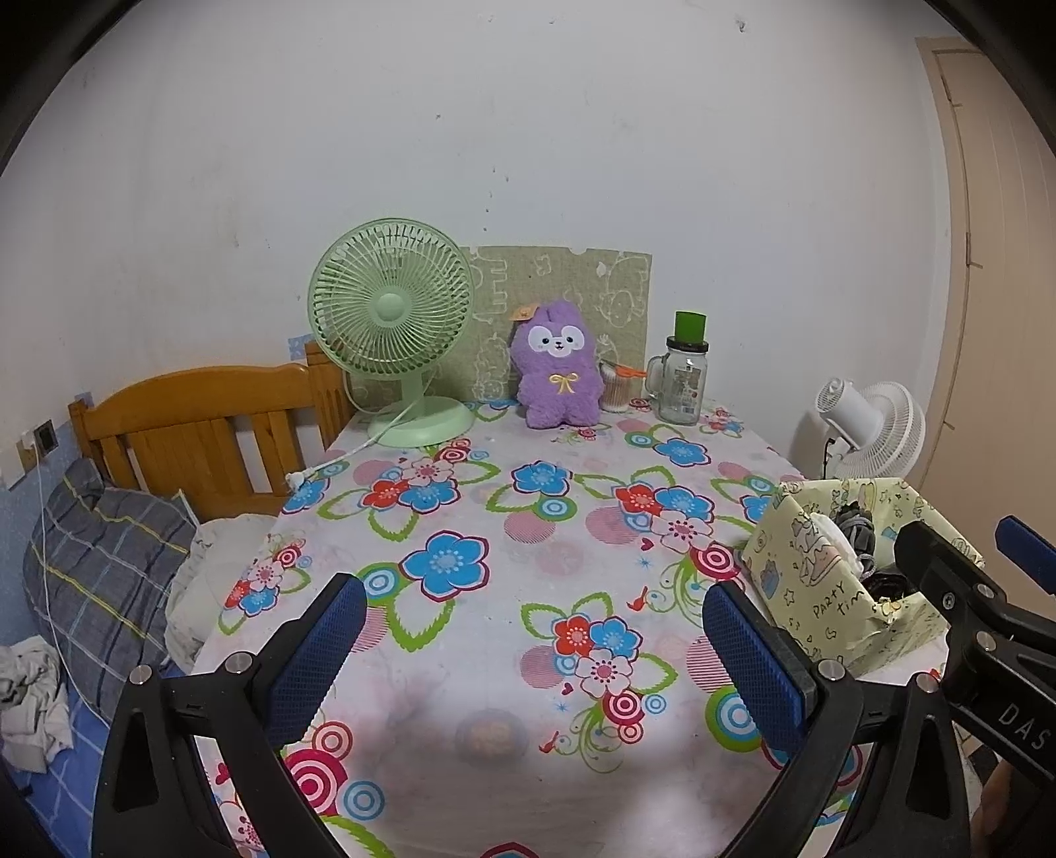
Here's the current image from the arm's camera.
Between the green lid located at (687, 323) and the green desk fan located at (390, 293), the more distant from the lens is the green lid.
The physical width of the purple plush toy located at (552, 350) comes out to 12.3cm.
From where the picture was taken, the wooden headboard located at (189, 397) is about 62.7cm away.
